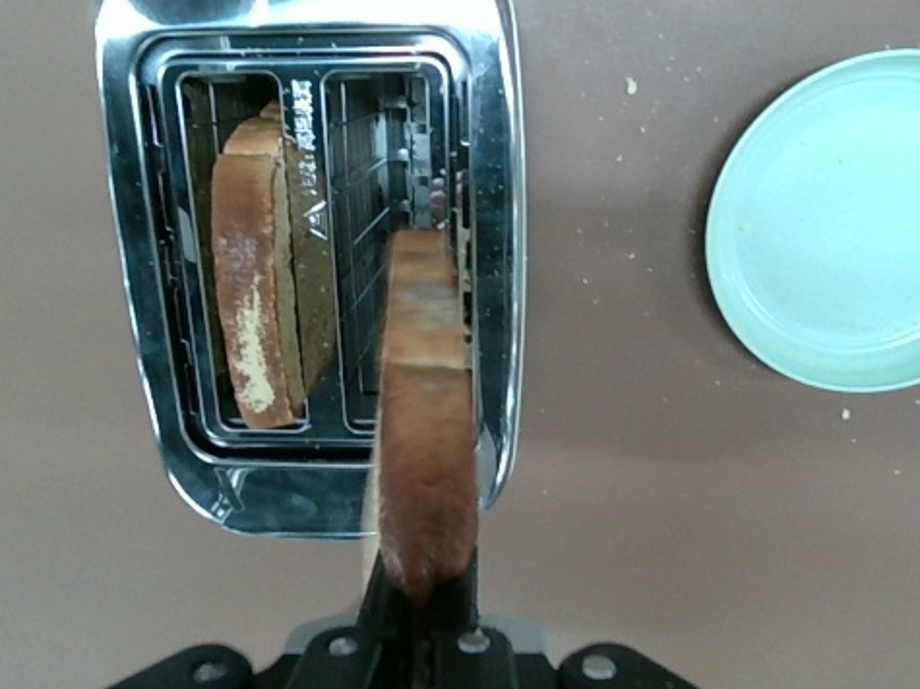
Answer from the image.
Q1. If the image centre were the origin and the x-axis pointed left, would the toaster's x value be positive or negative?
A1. positive

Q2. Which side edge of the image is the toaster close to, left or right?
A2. left

